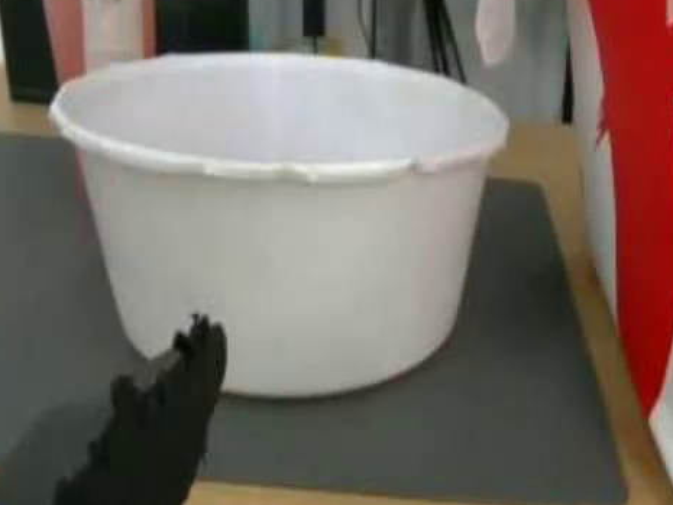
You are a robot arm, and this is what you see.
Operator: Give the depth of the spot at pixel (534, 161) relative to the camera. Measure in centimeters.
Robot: 70.0 cm
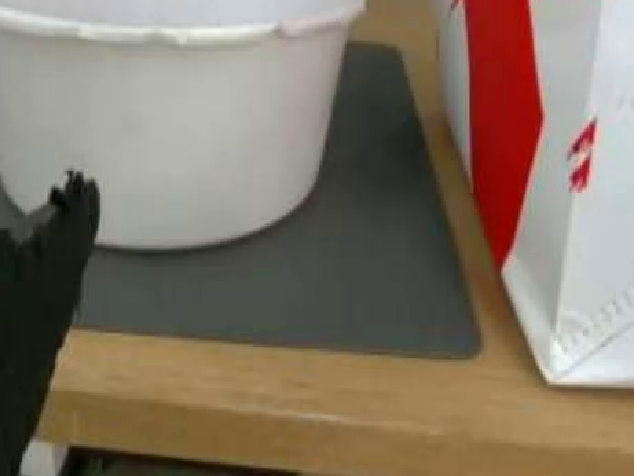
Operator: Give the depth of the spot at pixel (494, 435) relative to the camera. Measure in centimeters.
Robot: 27.3 cm
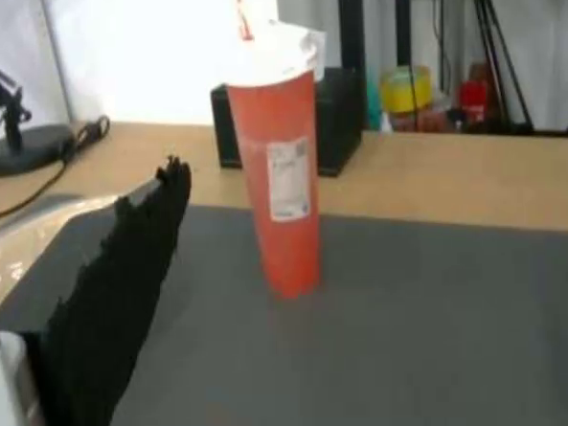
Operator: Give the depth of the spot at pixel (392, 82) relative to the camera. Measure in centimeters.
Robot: 99.2 cm
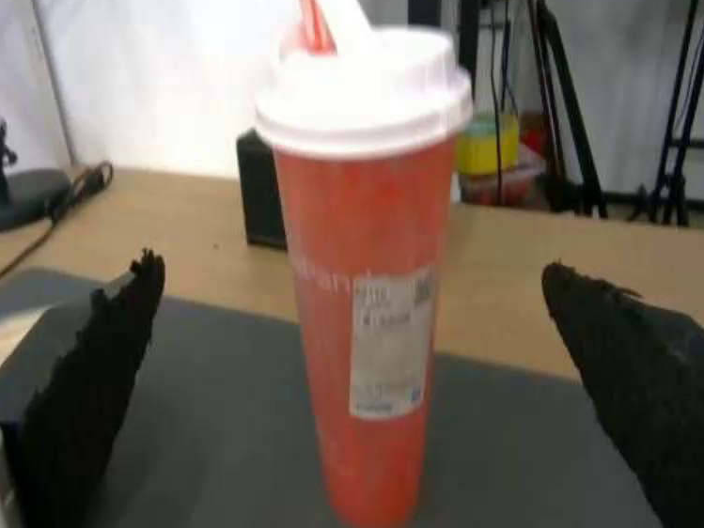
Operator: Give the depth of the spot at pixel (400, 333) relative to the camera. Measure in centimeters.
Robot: 19.4 cm
